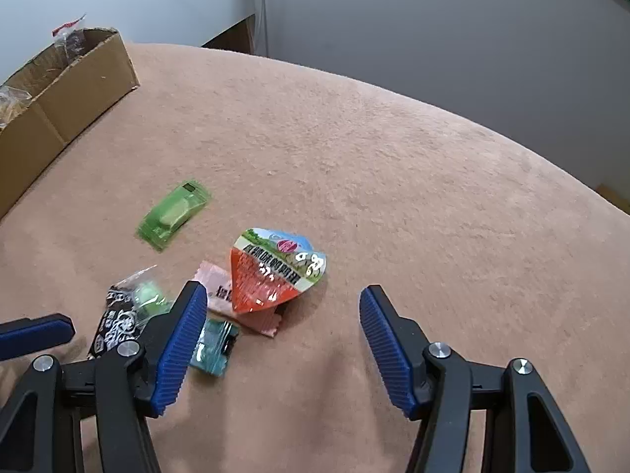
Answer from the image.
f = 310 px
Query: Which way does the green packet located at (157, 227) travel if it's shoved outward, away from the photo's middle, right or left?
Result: left
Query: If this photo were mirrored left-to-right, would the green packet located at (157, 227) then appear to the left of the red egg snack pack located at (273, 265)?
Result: no
